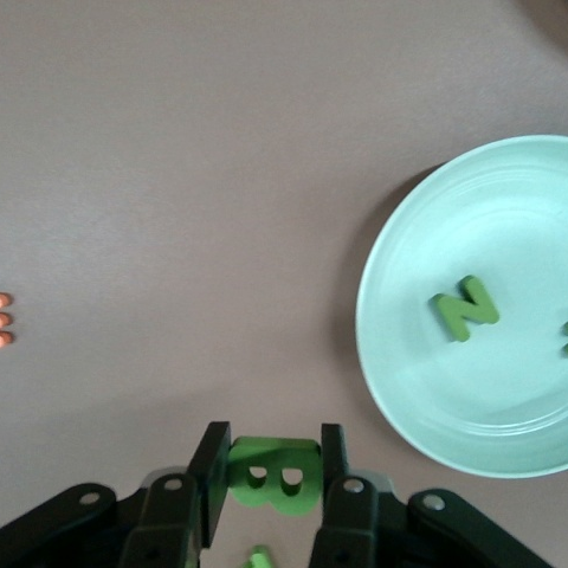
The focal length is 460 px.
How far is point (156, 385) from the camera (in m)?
0.282
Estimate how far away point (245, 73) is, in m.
0.256
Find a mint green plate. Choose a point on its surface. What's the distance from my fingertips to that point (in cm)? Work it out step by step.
Where the fingertips would meet: at (274, 462), depth: about 16.4 cm
Mint green plate: at (566, 230), depth: about 27.4 cm
Forward = object depth - fingertip depth = 27.4 - 16.4 = 11.0 cm
Right of the fingertips: about 16.9 cm
Down from the fingertips: about -9.8 cm
Distance = sqrt(forward^2 + right^2 + down^2) = sqrt(11.0^2 + 16.9^2 + (-9.8)^2) = 22.4 cm
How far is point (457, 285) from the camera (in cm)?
27.7
